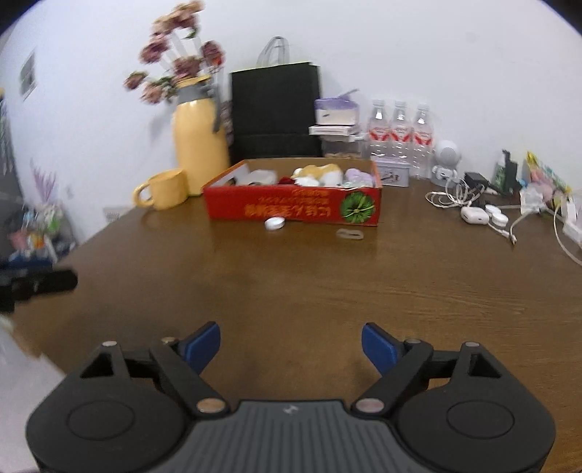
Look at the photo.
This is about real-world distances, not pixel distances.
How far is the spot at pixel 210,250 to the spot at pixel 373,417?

about 39.8 centimeters

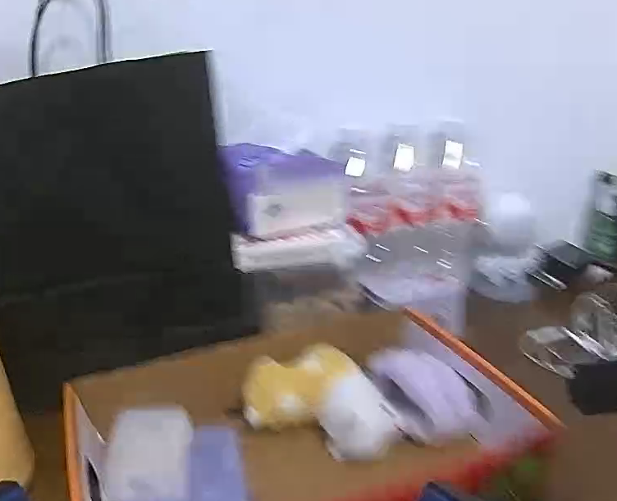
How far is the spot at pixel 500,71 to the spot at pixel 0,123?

about 57.5 centimeters

